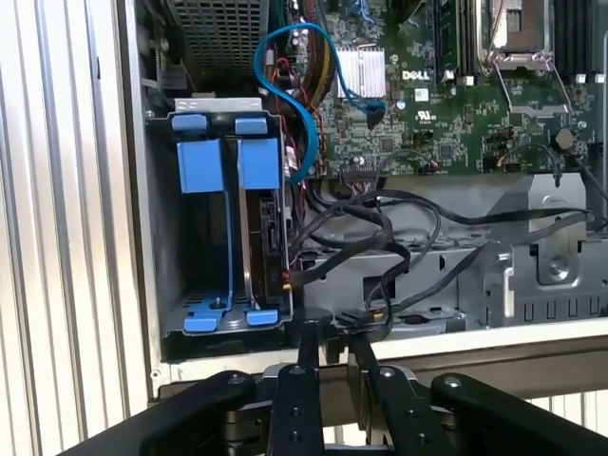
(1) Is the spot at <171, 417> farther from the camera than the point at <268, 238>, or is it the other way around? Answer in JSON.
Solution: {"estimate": "point at <268, 238>"}
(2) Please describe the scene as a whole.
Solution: An open computer case is seen from above, with a green circuit board at the upper right and a drive bay holding blue plastic brackets on the left. Black cables run across the metal lower part of the case, and a blue cable curves near the board. A black gripper extends into view from the bottom, and a pale ridged surface is visible beside the case.
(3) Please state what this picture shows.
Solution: The picture shows the inside of an open Dell computer, with a black gripper reaching in from the bottom edge.
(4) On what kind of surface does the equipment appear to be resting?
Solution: The equipment appears to rest on a pale, ridged surface with parallel grooves.
